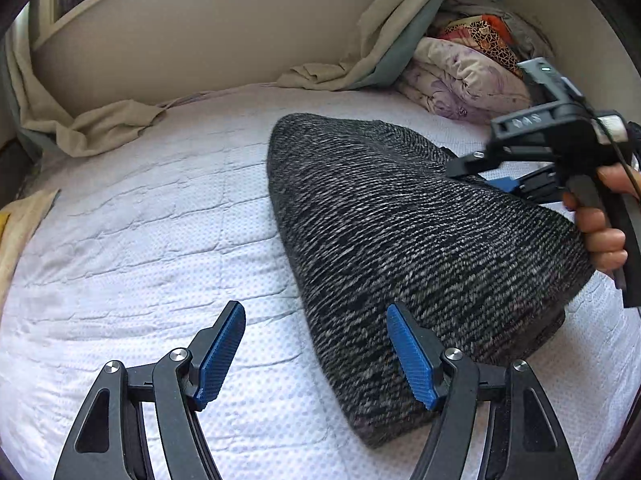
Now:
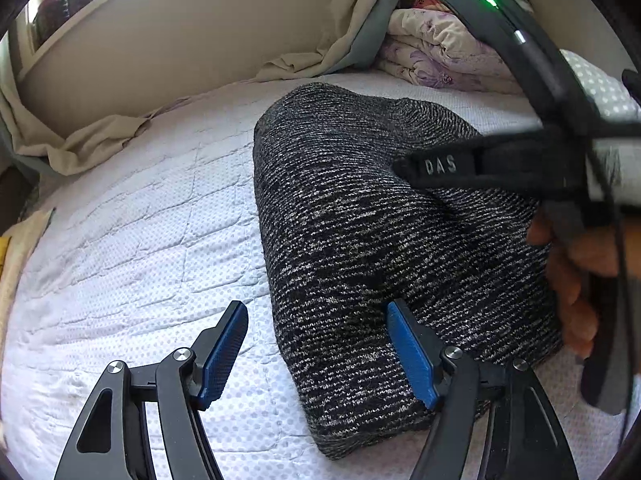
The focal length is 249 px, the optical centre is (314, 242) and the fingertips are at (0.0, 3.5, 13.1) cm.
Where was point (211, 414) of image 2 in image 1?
[264, 414]
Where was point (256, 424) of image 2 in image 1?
[307, 421]
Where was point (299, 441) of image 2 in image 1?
[344, 433]
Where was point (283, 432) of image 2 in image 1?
[331, 427]
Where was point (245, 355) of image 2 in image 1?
[294, 361]
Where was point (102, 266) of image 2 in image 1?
[123, 262]
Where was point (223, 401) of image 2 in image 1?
[275, 402]
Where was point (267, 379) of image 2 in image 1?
[316, 382]
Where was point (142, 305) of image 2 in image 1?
[176, 308]
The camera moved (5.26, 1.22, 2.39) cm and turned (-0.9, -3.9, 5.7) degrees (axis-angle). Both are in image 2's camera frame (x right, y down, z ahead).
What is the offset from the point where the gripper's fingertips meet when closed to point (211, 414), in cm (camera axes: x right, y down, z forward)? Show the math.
Same point in image 1: (264, 414)
Lens distortion: too large to triangulate
Depth ≈ 12.5 cm
Right of the camera ≈ -6.9 cm
Down from the camera ≈ 11.4 cm
From the fingertips = (right, down, depth) - fingertips = (-6.9, 11.4, 12.5) - (0.0, 3.5, 13.1) = (-6.9, 7.9, -0.6) cm
Between the fingers? no
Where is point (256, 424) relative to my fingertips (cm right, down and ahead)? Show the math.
Same point in image 1: (307, 421)
Lens distortion: too large to triangulate
Depth ≈ 12.0 cm
Right of the camera ≈ -3.6 cm
Down from the camera ≈ 11.3 cm
From the fingertips = (right, down, depth) - fingertips = (-3.6, 11.3, 12.0) - (0.0, 3.5, 13.1) = (-3.6, 7.8, -1.1) cm
Between the fingers? no
